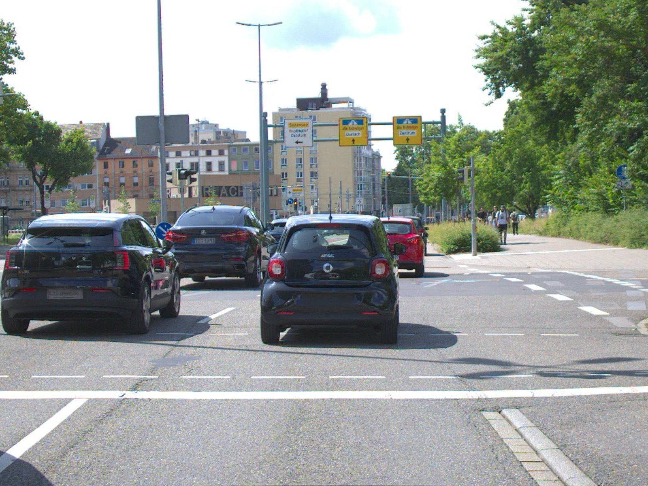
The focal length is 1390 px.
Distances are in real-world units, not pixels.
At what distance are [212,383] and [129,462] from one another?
13.0 ft

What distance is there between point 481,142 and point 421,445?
175 feet

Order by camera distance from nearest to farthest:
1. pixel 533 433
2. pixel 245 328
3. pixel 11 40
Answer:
pixel 533 433
pixel 245 328
pixel 11 40

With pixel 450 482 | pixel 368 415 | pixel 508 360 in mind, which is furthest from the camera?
pixel 508 360

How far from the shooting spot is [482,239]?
52.5 m

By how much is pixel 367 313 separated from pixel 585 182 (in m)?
54.6

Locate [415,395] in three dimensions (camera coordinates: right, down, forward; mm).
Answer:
(782, 1300, 11872)

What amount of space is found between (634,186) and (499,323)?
120 ft

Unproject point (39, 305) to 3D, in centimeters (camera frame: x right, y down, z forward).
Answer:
(-344, 75, 1675)

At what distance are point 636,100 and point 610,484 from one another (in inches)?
1686

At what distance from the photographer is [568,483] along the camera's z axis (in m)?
8.20

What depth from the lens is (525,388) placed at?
40.6ft

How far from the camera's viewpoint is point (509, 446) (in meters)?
9.45

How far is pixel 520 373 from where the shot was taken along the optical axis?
1355 cm

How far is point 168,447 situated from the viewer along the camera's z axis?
9.23 m

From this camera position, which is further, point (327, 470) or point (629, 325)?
point (629, 325)

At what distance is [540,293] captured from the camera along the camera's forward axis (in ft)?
83.7

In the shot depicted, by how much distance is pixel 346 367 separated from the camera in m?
14.2

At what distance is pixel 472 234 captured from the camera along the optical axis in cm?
5256

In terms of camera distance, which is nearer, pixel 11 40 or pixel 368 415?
pixel 368 415

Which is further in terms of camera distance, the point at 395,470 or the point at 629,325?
the point at 629,325

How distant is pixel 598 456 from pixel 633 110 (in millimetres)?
50087

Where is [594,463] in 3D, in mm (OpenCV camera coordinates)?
(1659, 1342, 8505)
